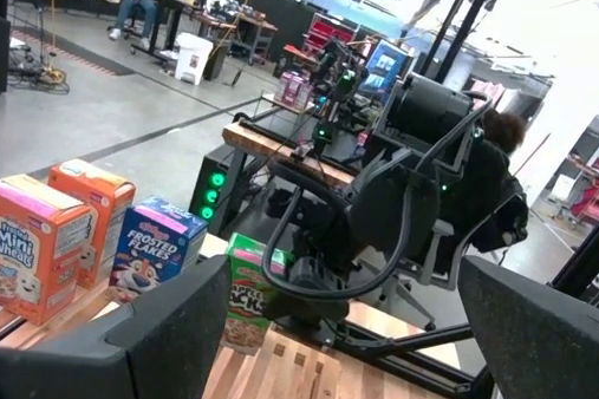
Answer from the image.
Camera frame vertical offset sign from the gripper's centerline for the green box @ (246,327): Down
the orange cereal box @ (36,221) lateral side relative to the gripper: Left
L/R of the green box @ (246,327) w.r.t. gripper: Left
tool tip to the blue cereal box @ (162,237): 313 mm
remaining stroke from the jaw tips to the green box @ (246,327): 246 mm
